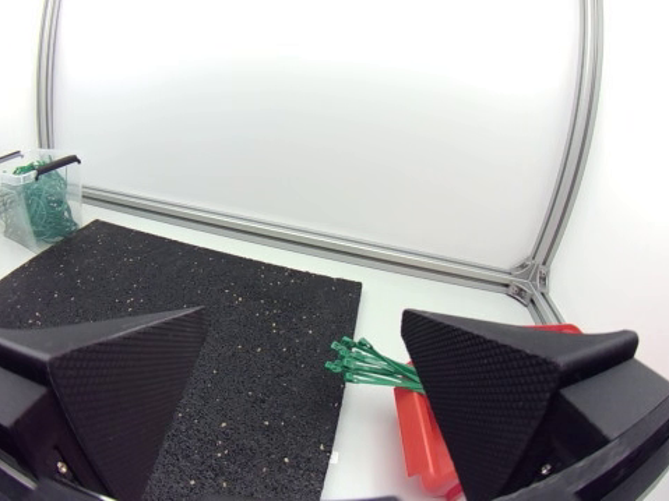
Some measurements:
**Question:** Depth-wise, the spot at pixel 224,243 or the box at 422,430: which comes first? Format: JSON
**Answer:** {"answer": "box at 422,430"}

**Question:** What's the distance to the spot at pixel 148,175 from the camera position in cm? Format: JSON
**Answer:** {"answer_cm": 65.4}

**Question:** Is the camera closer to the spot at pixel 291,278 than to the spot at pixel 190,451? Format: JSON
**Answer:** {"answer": false}

